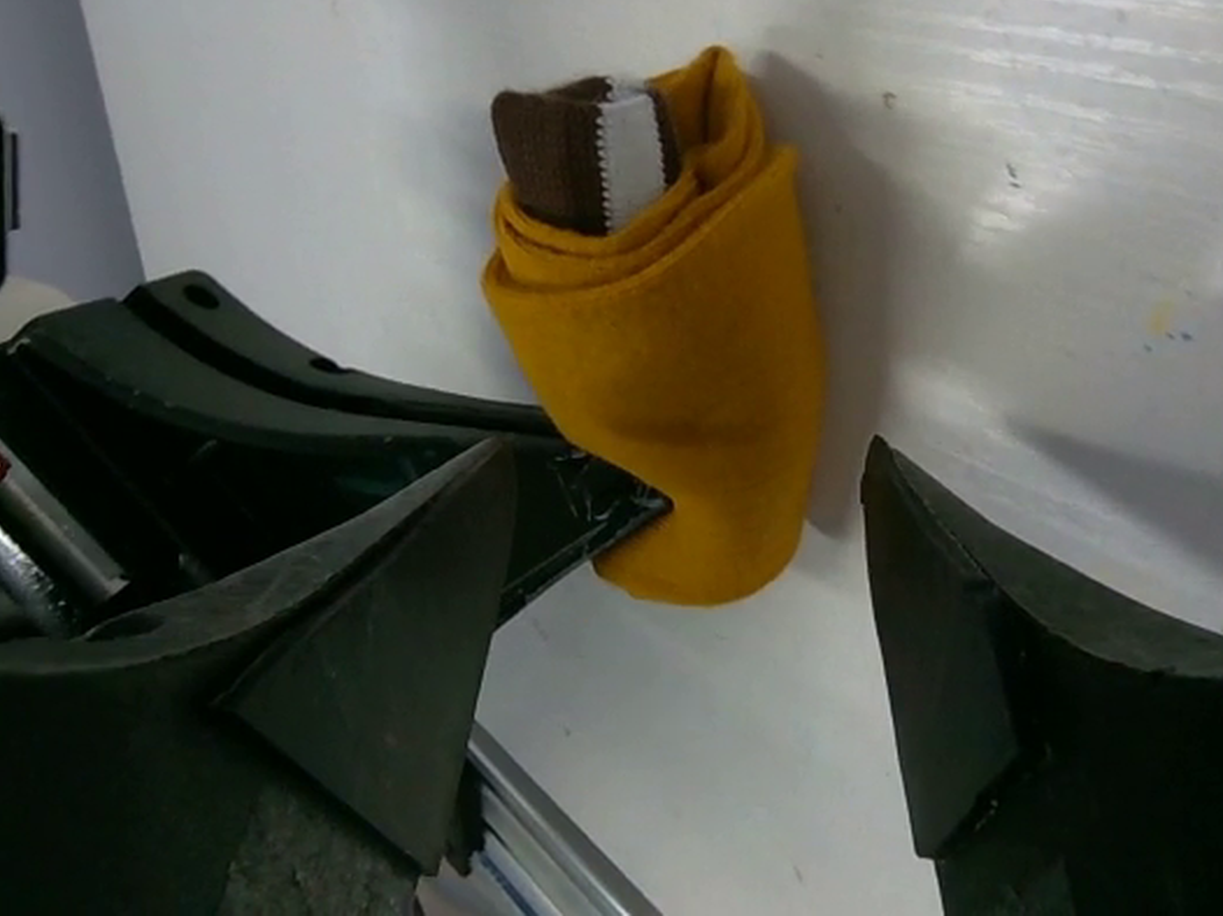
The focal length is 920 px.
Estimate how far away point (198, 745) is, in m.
0.061
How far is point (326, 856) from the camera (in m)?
0.081
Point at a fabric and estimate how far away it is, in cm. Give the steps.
Pixel: (666, 340)
Edges: (541, 399), (810, 289)
Size in pixels = √((810 − 541)² + (399 − 289)²) = 291 px
Actual size ≈ 5.2 cm
Distance = focal length × actual size / size in pixels = 920 × 5.2 / 291 = 16.4 cm
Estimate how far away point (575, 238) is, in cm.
14.6
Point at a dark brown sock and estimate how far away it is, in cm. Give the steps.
Pixel: (589, 147)
Edges: (505, 171), (675, 143)
Size in pixels = √((675 − 505)² + (171 − 143)²) = 172 px
Actual size ≈ 2.8 cm
Distance = focal length × actual size / size in pixels = 920 × 2.8 / 172 = 15.0 cm
